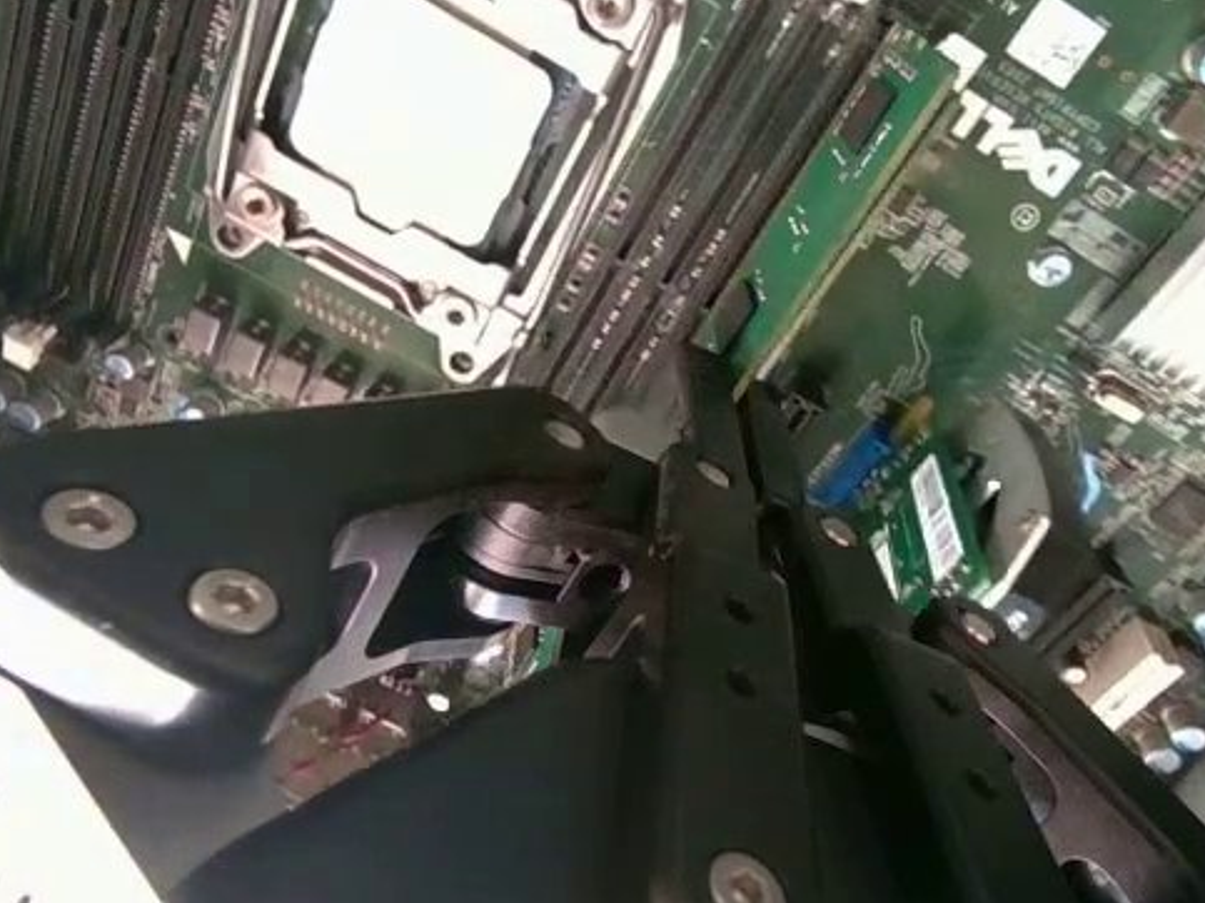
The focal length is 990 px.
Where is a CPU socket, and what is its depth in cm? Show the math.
Pixel: (430, 101)
Opposite edges: (238, 68), (620, 164)
Apparent size = sqrt((620 - 238)**2 + (164 - 68)**2) = 394 px
Actual size ~ 7.7 cm
Distance from the camera = focal length * actual size / apparent size = 990 * 7.7 / 394 = 19.3 cm
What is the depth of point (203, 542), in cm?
7.8
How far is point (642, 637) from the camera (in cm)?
9.6
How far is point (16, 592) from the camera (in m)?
0.068
